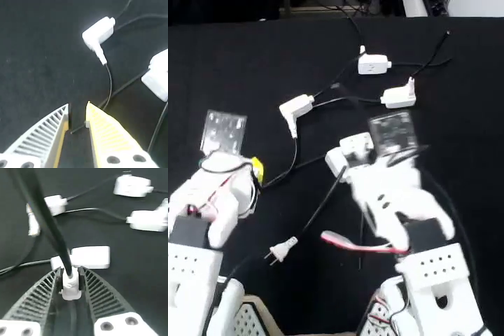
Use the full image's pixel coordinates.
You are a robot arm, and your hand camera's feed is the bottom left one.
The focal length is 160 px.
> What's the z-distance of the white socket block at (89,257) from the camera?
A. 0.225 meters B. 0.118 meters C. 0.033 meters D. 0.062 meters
A.
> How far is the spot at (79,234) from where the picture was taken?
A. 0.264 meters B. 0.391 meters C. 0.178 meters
A.
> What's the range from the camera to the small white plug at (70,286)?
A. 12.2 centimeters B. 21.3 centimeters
A.
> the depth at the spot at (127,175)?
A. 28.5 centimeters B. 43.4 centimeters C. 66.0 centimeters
A.
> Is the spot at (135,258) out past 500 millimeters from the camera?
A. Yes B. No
B.
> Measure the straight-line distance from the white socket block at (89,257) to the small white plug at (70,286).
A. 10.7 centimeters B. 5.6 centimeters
A.
